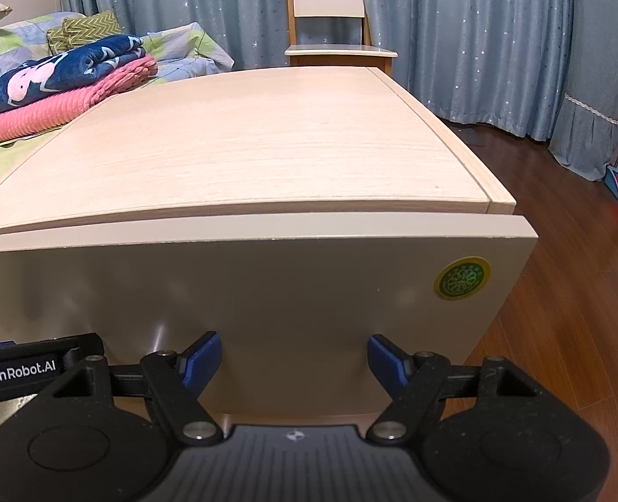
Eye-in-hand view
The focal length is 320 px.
- For the spot at pixel column 188, row 67 and the spot at pixel column 49, row 83, whose distance to the camera is larger?
= spot at pixel column 188, row 67
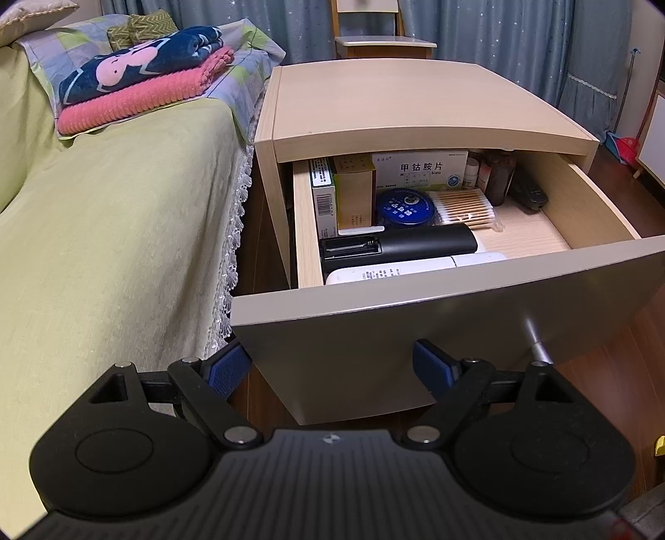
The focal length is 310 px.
- For the spot at pixel column 458, row 190 and the spot at pixel column 357, row 376, whose distance to the camera is larger?
= spot at pixel column 458, row 190
